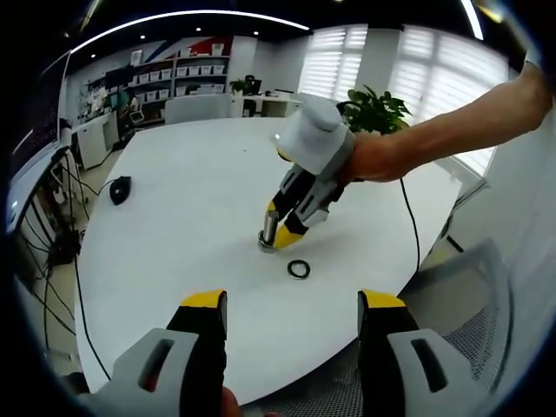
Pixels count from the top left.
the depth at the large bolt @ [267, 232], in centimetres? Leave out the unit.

27.2

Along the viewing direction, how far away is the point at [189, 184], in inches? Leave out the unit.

15.5

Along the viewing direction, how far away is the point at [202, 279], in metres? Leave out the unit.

0.225

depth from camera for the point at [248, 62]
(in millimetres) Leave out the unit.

3231

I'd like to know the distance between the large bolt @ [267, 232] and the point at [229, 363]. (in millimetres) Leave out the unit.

190

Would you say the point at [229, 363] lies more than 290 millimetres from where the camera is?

no

